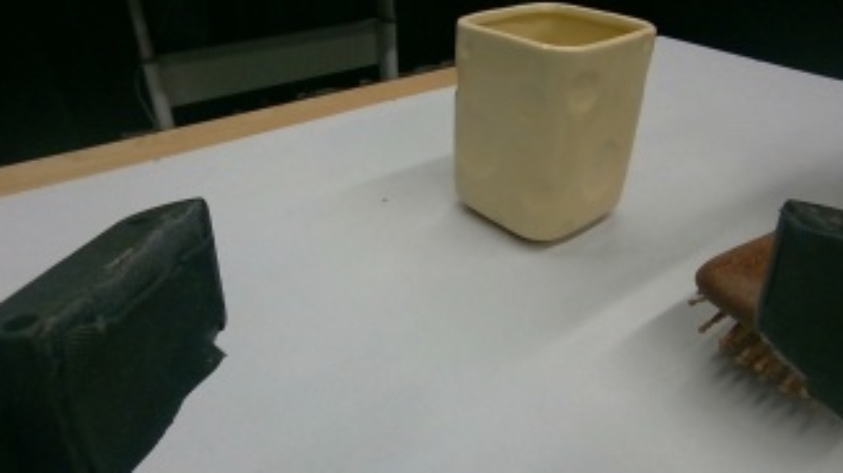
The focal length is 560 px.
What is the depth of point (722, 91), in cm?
52.1
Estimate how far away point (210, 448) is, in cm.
19.5
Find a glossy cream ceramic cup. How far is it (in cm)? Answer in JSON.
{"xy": [554, 58], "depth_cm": 24.8}
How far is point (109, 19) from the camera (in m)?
1.47
